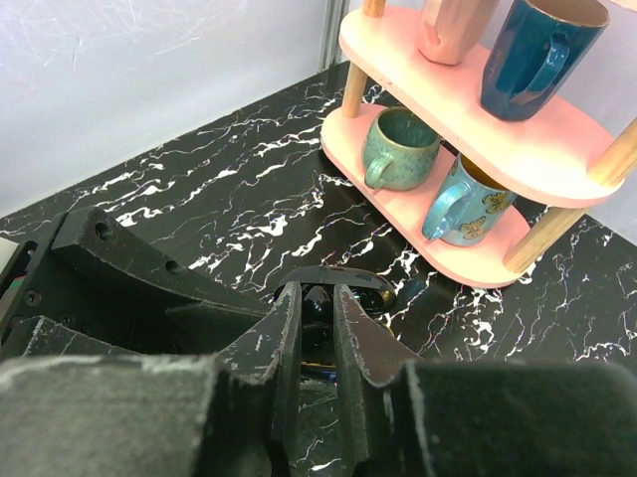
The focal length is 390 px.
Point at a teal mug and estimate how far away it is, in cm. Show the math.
Position in the image: (401, 148)
Opposite edges: (366, 136), (430, 168)
Size in pixels = √((430 - 366)² + (168 - 136)²) = 72 px
True size ≈ 9.8 cm
Depth = focal length × true size / size in pixels = 390 × 9.8 / 72 = 53.1 cm
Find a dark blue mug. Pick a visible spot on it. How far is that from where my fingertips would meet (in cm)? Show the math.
Where the fingertips would meet: at (317, 293), depth ≈ 14.9 cm
Dark blue mug: at (544, 37), depth ≈ 33.4 cm
Ahead = object depth - fingertip depth = 33.4 - 14.9 = 18.5 cm
Right of the fingertips ≈ 19.5 cm
Down from the fingertips ≈ -19.8 cm
Straight-line distance = √(ahead² + right² + down²) = √(18.5² + 19.5² + (-19.8)²) = 33.4 cm
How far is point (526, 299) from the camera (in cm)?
52.5
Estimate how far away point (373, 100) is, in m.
0.743
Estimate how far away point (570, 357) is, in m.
0.484
